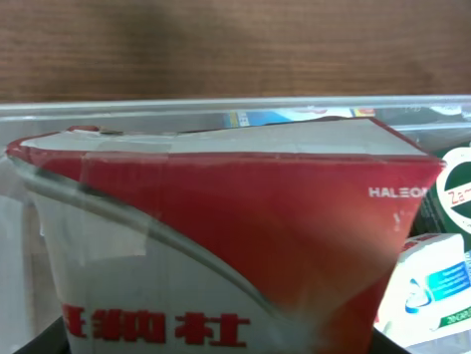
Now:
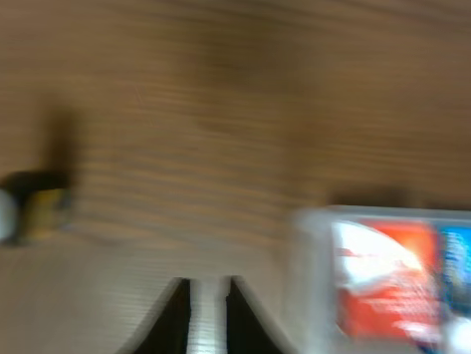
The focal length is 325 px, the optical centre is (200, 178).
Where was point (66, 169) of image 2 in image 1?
out of view
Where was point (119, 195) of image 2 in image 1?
out of view
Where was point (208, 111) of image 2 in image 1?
out of view
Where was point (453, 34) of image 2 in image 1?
out of view
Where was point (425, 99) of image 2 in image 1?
[183, 24]
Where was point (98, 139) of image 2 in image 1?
out of view
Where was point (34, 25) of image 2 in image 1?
out of view
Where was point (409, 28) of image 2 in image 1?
out of view
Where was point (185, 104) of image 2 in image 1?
out of view
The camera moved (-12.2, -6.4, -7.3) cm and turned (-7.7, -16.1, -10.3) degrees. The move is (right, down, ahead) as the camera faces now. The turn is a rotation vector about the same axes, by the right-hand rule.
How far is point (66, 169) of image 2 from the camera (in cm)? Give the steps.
In image 1: out of view, so can't triangulate
Estimated depth ≈ 27.1 cm
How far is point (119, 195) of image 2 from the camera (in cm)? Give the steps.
In image 1: out of view, so can't triangulate
Estimated depth ≈ 27.2 cm
